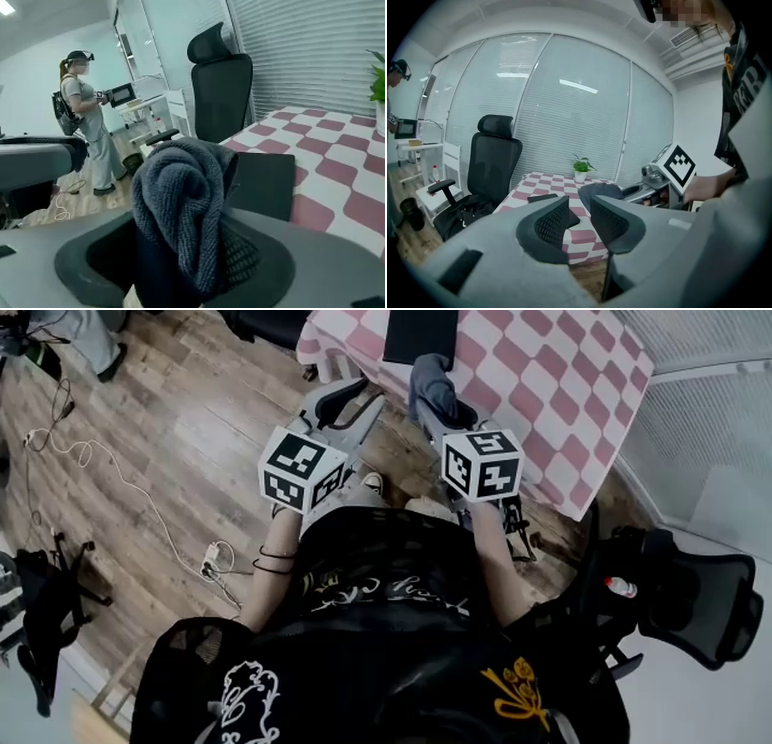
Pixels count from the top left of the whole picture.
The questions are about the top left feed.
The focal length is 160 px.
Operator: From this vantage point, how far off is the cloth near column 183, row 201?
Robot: 82 mm
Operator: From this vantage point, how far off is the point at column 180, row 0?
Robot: 821 mm
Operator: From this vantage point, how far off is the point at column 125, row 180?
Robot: 1841 mm
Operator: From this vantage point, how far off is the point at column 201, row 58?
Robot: 828 mm
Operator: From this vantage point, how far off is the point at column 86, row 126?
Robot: 1439 mm
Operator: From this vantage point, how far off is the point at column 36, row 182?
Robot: 89 mm
